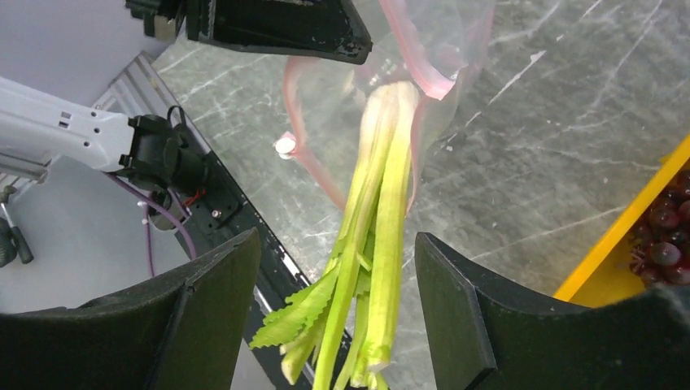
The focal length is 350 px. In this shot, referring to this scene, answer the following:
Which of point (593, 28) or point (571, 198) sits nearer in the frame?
point (571, 198)

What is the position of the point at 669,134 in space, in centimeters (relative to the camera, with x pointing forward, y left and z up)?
(39.2, -35.7, 6.6)

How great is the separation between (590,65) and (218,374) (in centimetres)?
51.6

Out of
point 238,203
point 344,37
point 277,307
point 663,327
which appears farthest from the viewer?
point 238,203

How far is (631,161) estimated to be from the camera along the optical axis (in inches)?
15.61

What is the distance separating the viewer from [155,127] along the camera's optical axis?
0.435 meters

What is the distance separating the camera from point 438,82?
0.172 m

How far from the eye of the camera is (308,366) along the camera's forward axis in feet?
1.446

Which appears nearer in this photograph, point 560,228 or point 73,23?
point 560,228

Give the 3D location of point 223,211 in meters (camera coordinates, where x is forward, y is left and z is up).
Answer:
(0.526, 0.191, -0.027)

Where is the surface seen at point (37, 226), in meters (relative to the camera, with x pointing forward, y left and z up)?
(0.639, 0.574, -0.060)

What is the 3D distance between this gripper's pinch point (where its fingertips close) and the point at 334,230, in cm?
32.8

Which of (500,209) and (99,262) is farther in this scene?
(99,262)

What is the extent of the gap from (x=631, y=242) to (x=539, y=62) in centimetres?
24.2

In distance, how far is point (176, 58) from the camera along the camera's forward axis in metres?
0.640

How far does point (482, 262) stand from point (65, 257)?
0.676 m

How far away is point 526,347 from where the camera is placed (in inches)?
2.18

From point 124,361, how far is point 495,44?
529 millimetres

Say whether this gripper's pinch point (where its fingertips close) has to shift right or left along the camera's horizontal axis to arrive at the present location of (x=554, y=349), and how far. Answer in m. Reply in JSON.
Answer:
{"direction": "right", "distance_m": 0.035}

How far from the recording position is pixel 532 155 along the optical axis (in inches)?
16.87

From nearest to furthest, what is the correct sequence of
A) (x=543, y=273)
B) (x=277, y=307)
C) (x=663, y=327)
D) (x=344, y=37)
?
(x=663, y=327) < (x=344, y=37) < (x=543, y=273) < (x=277, y=307)

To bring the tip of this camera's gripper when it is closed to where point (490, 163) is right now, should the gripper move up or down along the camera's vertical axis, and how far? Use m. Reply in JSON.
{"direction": "up", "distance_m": 0.056}

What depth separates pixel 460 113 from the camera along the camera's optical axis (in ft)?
1.529

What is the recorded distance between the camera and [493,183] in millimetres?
434

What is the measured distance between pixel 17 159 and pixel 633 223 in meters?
0.923

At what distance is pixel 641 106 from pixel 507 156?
15.8cm

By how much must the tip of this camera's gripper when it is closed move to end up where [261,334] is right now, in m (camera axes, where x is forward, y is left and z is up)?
(0.059, 0.047, -0.065)
